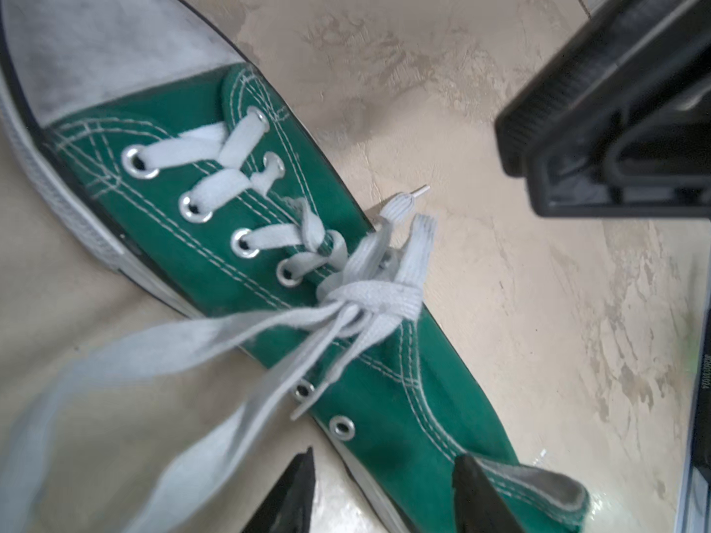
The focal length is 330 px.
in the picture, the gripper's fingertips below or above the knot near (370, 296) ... below
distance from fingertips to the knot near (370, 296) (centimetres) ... 4.8
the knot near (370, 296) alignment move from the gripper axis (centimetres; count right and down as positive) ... (-0.3, -4.5)
